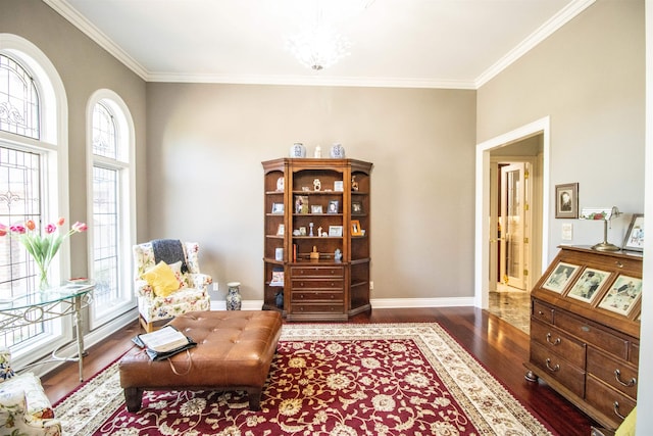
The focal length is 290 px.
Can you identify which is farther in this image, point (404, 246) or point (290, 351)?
point (404, 246)

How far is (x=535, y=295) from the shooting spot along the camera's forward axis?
93.4 inches

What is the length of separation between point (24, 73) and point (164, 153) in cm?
165

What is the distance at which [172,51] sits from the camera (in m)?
3.49

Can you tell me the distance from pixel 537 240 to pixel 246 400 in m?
5.33

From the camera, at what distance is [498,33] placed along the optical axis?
311 centimetres

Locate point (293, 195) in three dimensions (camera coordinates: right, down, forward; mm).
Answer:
(-465, -315, 4016)

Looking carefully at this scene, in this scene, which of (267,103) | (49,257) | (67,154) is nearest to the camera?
(49,257)

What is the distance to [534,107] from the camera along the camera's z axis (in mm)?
3123

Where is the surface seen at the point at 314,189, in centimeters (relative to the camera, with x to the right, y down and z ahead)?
(-17, -41, 410)

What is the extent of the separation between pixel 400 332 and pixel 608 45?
327 centimetres

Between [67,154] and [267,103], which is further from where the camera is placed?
[267,103]

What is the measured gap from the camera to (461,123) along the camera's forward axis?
14.0ft

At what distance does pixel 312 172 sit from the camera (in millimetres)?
4176

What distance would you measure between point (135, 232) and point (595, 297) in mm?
4789

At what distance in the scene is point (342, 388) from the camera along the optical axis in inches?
90.5

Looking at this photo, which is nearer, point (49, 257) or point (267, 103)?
point (49, 257)

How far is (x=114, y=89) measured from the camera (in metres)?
3.48

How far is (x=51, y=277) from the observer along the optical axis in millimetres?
2725

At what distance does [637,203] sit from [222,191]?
14.1 feet

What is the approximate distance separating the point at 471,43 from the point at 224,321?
3987 millimetres

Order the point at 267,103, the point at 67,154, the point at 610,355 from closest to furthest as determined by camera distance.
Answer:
the point at 610,355
the point at 67,154
the point at 267,103

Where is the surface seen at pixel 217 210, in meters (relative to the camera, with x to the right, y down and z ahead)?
(-1.57, -0.10, 4.14)
